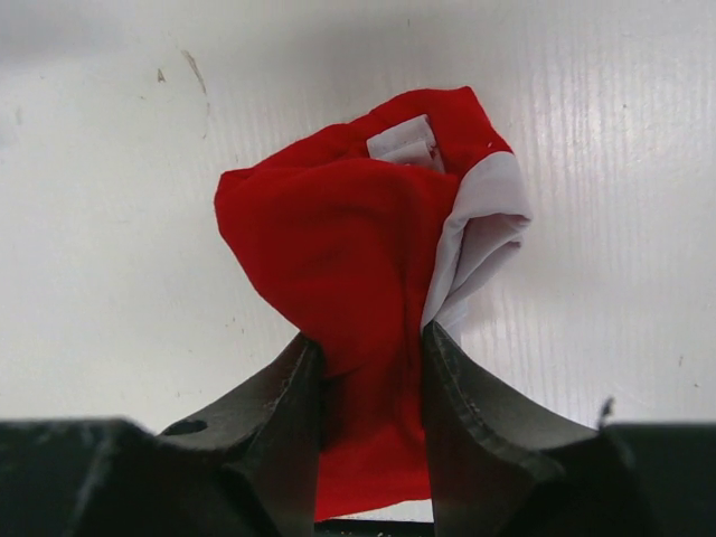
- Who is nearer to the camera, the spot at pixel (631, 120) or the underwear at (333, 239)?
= underwear at (333, 239)
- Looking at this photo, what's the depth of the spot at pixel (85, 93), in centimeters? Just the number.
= 22.2
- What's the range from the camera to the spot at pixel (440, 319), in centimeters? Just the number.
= 14.1
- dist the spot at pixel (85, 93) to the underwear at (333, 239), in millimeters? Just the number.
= 167
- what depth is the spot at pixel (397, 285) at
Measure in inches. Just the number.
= 5.1
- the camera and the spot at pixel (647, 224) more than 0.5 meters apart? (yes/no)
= no
